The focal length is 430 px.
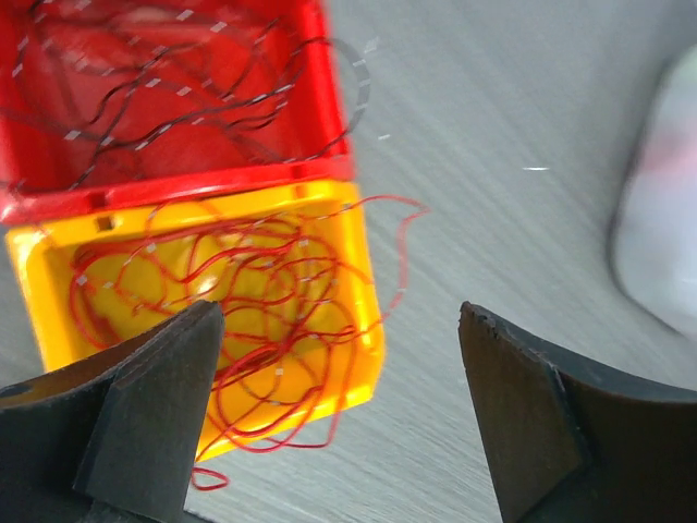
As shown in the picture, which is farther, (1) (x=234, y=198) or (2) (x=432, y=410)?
(2) (x=432, y=410)

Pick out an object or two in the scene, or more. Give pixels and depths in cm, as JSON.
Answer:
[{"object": "red bin", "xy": [174, 185], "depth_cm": 18.8}, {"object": "yellow bin", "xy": [365, 360], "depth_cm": 25.3}]

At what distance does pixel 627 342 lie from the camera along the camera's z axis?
447mm

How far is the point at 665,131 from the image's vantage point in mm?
419

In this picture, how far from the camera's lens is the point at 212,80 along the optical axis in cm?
26.2

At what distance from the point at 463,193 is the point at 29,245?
0.956 ft

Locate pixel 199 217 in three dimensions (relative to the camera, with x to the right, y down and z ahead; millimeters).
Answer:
(-68, -21, 193)

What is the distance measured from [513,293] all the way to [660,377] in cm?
24.6

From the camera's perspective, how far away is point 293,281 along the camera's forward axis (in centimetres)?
28.3

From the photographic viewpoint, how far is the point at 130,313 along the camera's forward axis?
0.814 feet

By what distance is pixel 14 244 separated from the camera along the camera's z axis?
0.543 ft

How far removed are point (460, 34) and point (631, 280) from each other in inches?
11.13

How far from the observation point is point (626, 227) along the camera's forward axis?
41.5cm

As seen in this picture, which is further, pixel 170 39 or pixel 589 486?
pixel 170 39

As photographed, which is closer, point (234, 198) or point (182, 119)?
point (234, 198)

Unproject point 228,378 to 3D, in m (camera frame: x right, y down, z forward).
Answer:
(-0.072, 0.068, 0.254)

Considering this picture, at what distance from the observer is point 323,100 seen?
24.9cm

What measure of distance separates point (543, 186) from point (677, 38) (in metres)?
0.27
